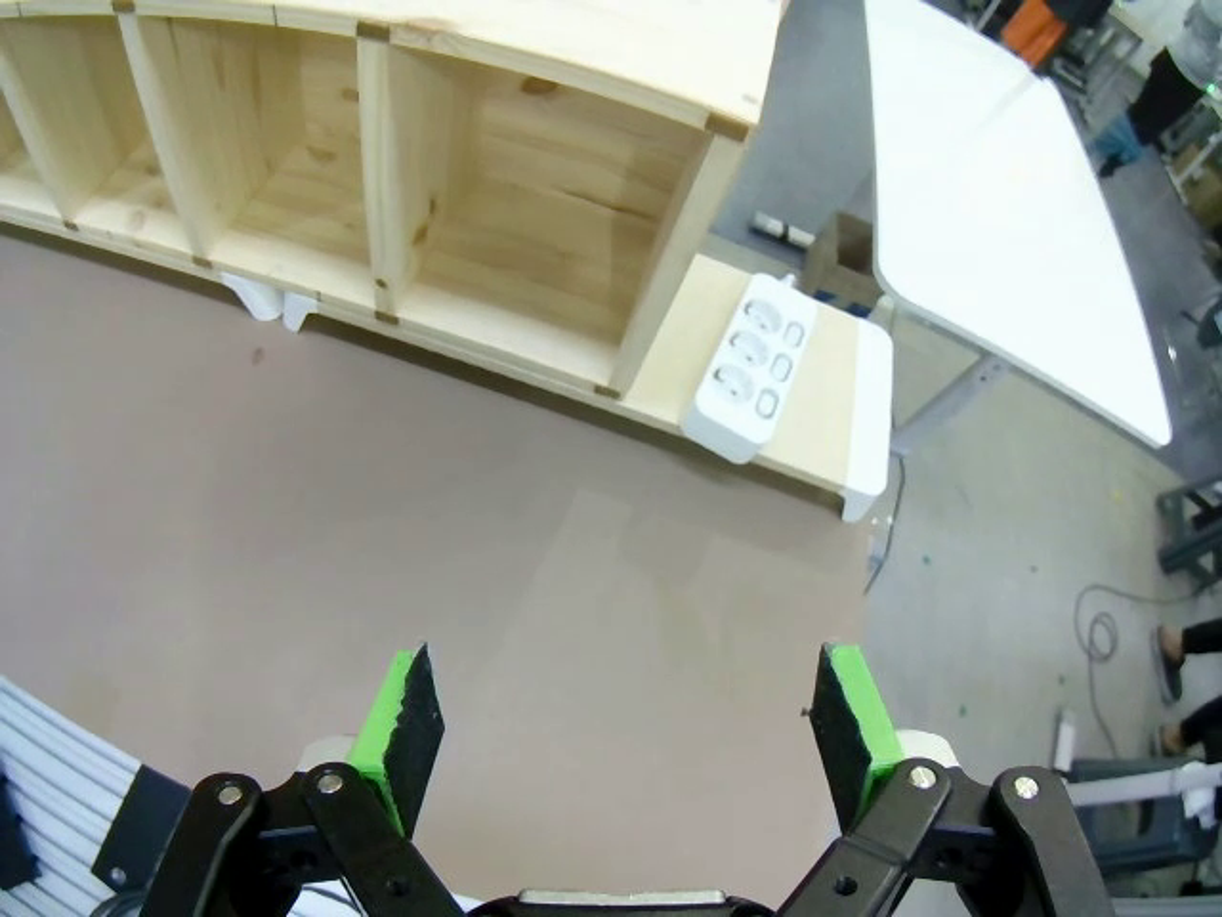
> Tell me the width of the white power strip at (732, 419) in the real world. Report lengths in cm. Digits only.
6.9
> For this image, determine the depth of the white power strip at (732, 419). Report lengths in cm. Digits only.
53.0
